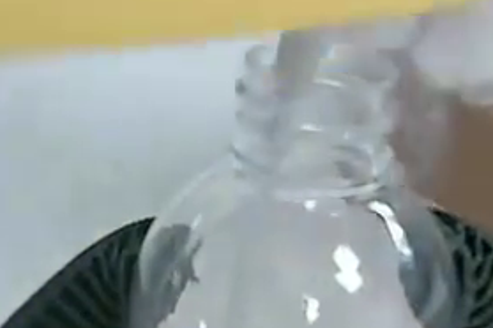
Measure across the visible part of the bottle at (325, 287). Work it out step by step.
Physical span ≈ 4.1 cm
Endpoints: (135, 284), (455, 290)
Span in pixels = √((455 - 135)² + (290 - 284)²) = 320 px
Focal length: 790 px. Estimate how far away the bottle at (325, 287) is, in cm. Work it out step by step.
Distance = focal length × physical span / span in pixels = 790 × 4.1 / 320 = 10.1 cm
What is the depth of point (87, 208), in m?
0.269
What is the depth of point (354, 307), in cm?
9.5
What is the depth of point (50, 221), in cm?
26.7
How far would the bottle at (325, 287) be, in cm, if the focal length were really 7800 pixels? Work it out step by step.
Distance = focal length × physical span / span in pixels = 7800 × 4.1 / 320 = 99.9 cm
